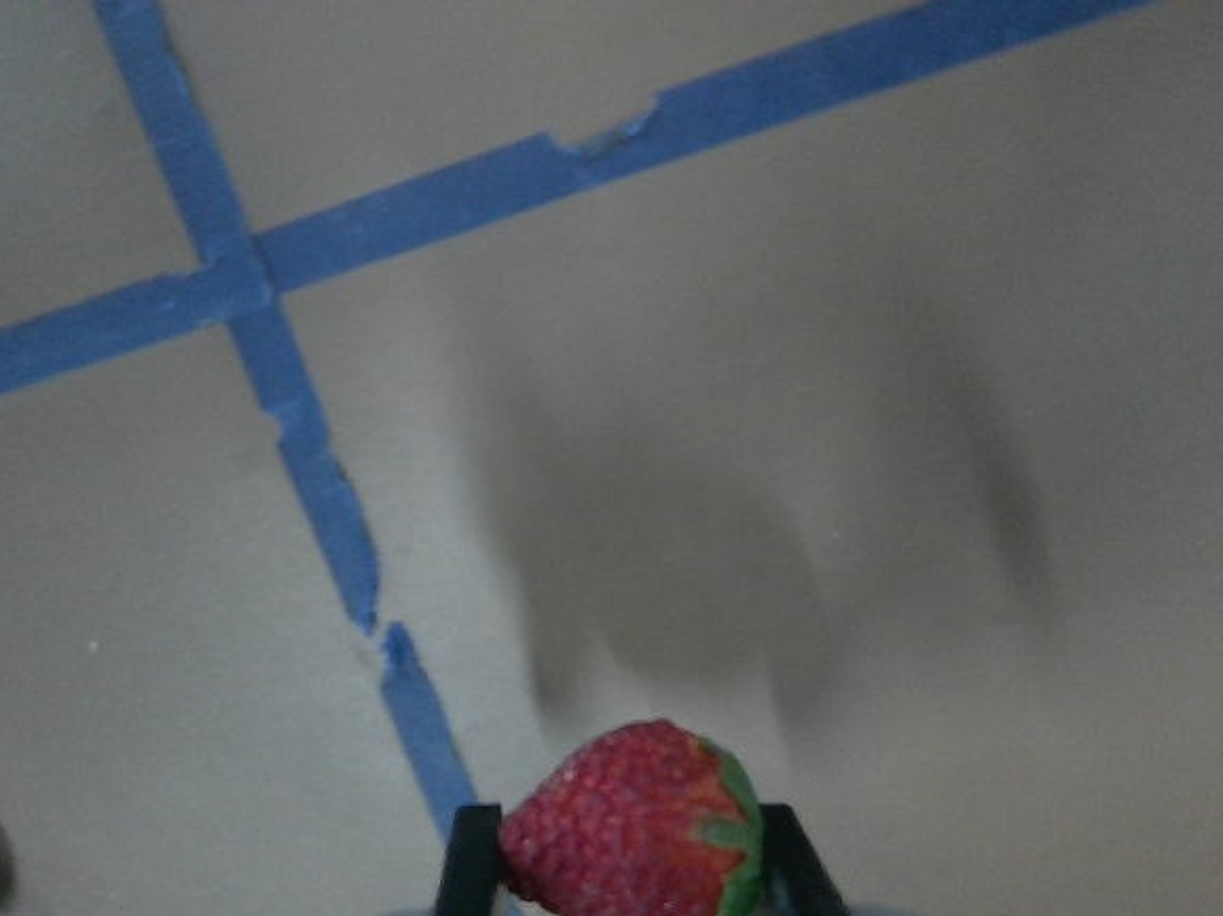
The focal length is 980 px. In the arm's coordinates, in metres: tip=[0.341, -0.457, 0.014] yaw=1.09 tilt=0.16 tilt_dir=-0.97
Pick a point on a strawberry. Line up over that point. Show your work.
Strawberry: at (637, 845)
Spot straight below the gripper: (623, 864)
Error right in the picture ≈ 0.002 m
Error up in the picture ≈ 0.019 m
Picture right, in the arm's axes = (cos(yaw), sin(yaw)) = (cos(1.09), sin(1.09)) = (0.462, 0.887)
Picture up, in the arm's axes = (-sin(yaw), cos(yaw)) = (-0.887, 0.462)
Move = error right × picture right + error up × picture up = 0.002 × (0.462, 0.887) + 0.019 × (-0.887, 0.462) = (-0.016, 0.011) m
Target = tip + move = (0.341, -0.457) + (-0.016, 0.011) = (0.325, -0.446) m
Length of the move = √((-0.016)² + 0.011²) = 0.019 m
Lined up to begin with (within 0.02 m)? 0.019 < 0.02, so yes
